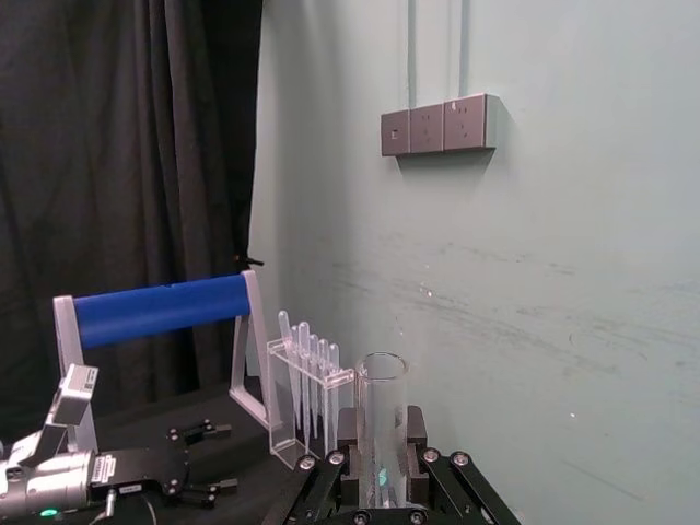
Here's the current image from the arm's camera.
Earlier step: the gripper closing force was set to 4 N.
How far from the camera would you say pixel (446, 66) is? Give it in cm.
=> 80.2
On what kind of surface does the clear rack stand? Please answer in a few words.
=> A black-covered tabletop
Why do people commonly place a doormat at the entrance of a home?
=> A doormat allows people to wipe dirt and moisture from their shoes before entering.
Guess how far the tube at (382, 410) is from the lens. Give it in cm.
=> 14.5
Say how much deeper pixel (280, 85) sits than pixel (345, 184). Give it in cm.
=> 20.3
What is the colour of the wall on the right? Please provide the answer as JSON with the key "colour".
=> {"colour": "pale green"}
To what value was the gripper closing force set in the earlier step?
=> The gripper closing force was set to 4 N.
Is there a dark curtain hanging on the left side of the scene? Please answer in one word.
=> Yes
